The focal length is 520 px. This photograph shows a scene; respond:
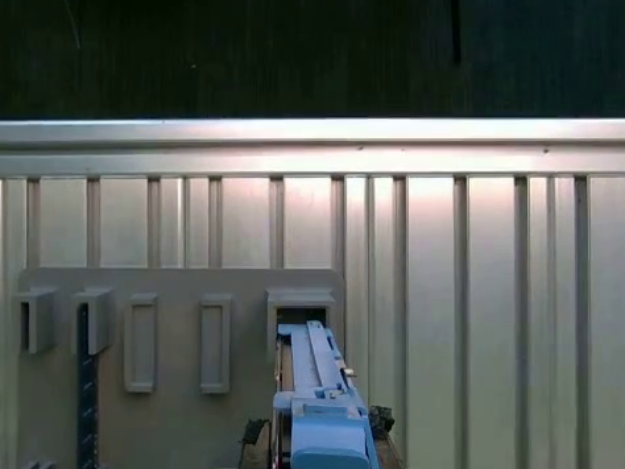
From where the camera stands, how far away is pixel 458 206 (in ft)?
1.13

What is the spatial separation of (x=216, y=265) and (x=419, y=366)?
14.7 centimetres

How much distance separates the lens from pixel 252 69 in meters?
1.14

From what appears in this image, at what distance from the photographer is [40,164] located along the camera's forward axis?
326 millimetres

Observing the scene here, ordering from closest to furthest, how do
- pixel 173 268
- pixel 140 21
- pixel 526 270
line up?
pixel 173 268 → pixel 526 270 → pixel 140 21

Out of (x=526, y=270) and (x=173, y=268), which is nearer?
(x=173, y=268)

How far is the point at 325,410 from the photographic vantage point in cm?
13.6

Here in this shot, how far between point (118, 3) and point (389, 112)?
653 mm

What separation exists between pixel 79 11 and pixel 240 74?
39.0cm

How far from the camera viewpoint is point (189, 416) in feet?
1.06

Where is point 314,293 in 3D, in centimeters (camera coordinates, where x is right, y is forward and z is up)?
(0.1, 31.6, -3.5)

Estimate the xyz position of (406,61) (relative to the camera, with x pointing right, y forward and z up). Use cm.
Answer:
(20.7, 115.4, 38.3)

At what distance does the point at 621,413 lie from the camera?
351 millimetres

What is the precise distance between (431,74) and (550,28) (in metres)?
0.29

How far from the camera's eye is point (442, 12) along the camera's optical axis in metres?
1.16

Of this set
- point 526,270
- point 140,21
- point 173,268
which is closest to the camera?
point 173,268

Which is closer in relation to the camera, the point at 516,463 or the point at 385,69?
the point at 516,463

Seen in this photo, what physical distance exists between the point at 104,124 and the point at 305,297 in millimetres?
170

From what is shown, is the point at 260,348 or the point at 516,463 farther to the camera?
the point at 516,463

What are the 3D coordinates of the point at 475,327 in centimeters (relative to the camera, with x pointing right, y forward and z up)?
(10.5, 34.5, -6.0)

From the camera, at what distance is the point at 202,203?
33.3 cm

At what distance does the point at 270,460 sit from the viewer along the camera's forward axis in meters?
0.13

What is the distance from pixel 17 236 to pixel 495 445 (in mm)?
339
